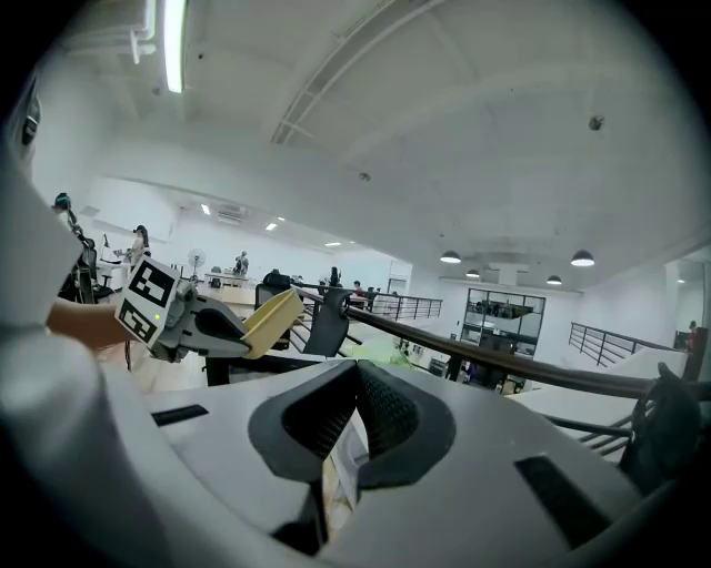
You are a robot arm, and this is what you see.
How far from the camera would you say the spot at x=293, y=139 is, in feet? 7.9 feet.
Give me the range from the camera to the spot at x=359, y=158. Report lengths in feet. 9.3 feet.
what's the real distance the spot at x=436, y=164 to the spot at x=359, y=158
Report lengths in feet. 4.8 feet.
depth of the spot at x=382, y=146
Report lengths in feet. 8.0 feet.
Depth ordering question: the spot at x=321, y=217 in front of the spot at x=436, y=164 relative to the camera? Nope.
